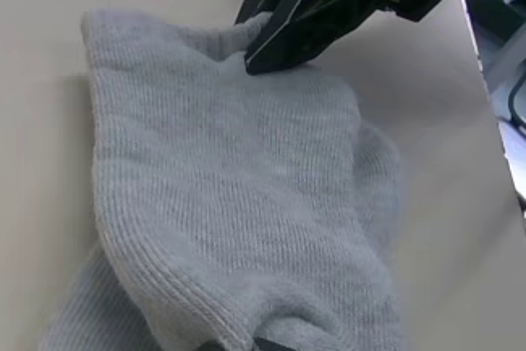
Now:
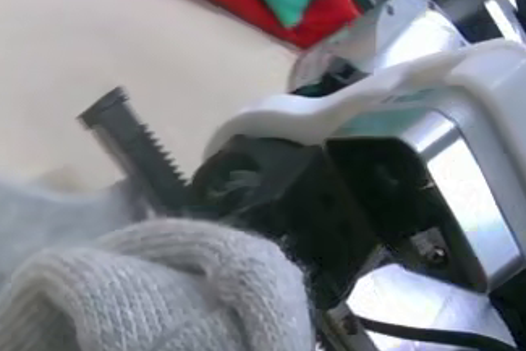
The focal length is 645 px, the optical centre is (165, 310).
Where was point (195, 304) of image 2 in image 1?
moved
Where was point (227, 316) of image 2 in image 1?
moved
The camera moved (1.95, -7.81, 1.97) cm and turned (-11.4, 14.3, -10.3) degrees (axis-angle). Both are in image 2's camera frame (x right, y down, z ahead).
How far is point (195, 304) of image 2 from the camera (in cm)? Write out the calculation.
Match in image 1: it moved, so can't triangulate
Depth ~ 7.6 cm
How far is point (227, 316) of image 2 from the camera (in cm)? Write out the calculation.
Match in image 1: it moved, so can't triangulate
Depth ~ 7.5 cm
